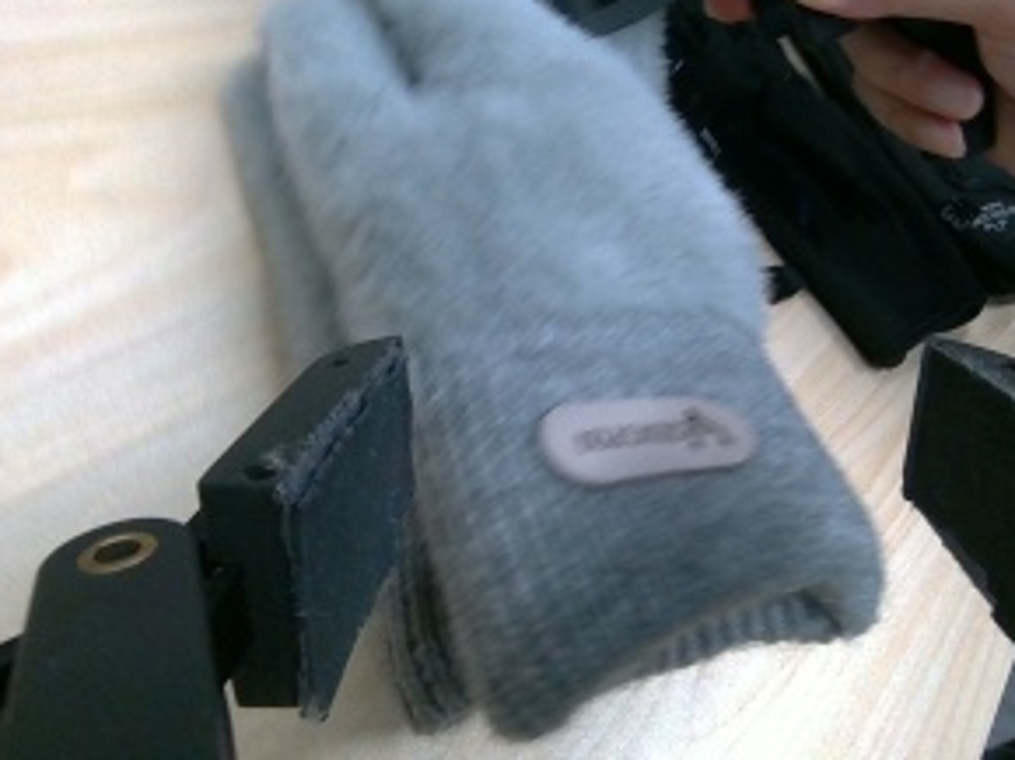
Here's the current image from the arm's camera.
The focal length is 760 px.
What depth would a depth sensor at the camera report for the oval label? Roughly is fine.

13 centimeters.

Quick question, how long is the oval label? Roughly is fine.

3 centimeters.

